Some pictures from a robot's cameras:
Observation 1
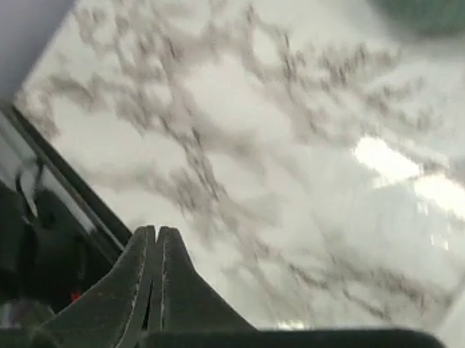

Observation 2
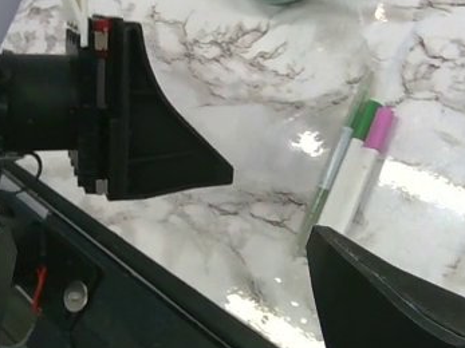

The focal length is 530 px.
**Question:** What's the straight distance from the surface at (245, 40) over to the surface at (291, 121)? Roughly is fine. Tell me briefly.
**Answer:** 9 centimeters or so.

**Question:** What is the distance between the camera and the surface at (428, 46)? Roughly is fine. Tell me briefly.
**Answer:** Approximately 39 centimeters.

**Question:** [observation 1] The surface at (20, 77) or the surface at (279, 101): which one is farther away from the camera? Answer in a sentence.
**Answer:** My answer is the surface at (20, 77).

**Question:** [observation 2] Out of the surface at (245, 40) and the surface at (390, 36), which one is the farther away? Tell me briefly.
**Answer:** the surface at (245, 40)

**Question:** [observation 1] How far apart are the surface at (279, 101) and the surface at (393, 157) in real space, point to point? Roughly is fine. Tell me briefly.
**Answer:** roughly 10 centimeters

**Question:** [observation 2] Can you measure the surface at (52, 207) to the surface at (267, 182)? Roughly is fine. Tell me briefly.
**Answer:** Estimated: 25 centimeters.

